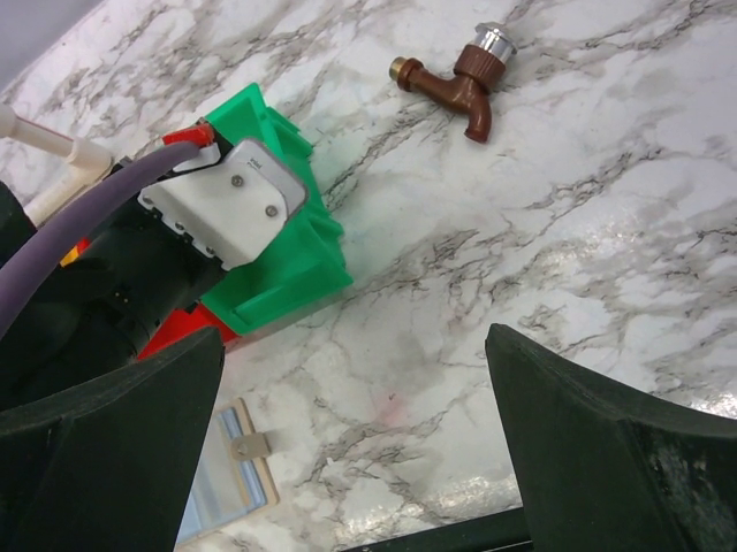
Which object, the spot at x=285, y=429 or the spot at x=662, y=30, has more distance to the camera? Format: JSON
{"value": "spot at x=285, y=429"}
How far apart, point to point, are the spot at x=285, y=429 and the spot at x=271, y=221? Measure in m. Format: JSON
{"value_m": 0.265}
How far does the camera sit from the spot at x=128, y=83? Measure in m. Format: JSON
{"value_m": 0.554}
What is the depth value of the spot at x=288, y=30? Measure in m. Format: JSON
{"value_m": 0.466}
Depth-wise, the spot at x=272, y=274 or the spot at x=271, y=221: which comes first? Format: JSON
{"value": "spot at x=271, y=221"}
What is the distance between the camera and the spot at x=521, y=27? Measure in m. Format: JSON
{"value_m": 0.371}
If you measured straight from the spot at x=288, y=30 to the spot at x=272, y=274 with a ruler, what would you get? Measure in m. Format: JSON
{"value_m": 0.256}
